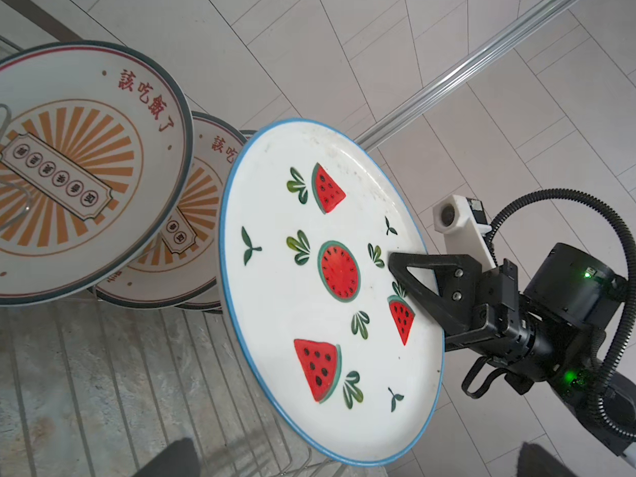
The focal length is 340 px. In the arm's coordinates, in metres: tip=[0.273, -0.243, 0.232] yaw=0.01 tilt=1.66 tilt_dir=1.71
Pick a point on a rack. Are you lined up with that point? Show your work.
Rack: at (34, 400)
Where the gripper would land if it went straight down: below the picture
Gap right in the picture ≈ -0.062 m
Gap up in the picture ≈ 0.125 m
Picture right, in the arm's axes = (cos(yaw), sin(yaw)) = (cos(0.01), sin(0.01)) = (1.000, 0.010)
Picture up, in the arm's axes = (-sin(yaw), cos(yaw)) = (-0.010, 1.000)
Move = gap right · picture right + gap up · picture up = -0.062 · (1.000, 0.010) + 0.125 · (-0.010, 1.000) = (-0.063, 0.124) m
Target = tip + move = (0.273, -0.243) + (-0.063, 0.124) = (0.210, -0.119) m
Distance to move = √((-0.063)² + 0.124²) = 0.139 m
Lined up (within 0.02 m)? 0.139 ≥ 0.02, so no
